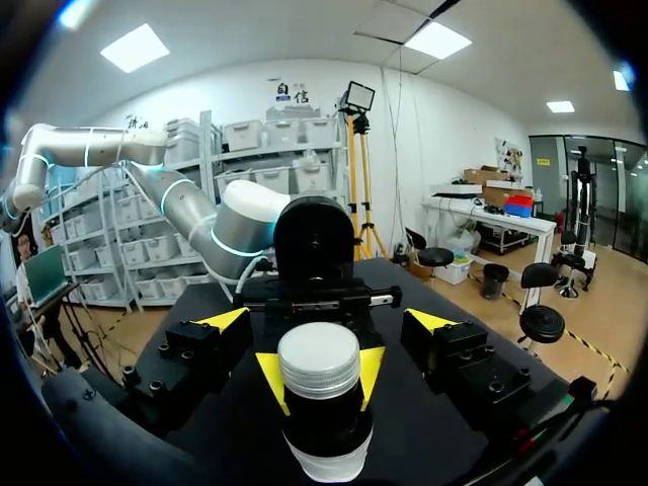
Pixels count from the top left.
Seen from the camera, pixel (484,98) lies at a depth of 2.4 meters.
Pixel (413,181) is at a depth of 2.4 meters.
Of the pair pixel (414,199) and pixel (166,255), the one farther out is pixel (414,199).
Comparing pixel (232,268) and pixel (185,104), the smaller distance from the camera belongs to pixel (232,268).
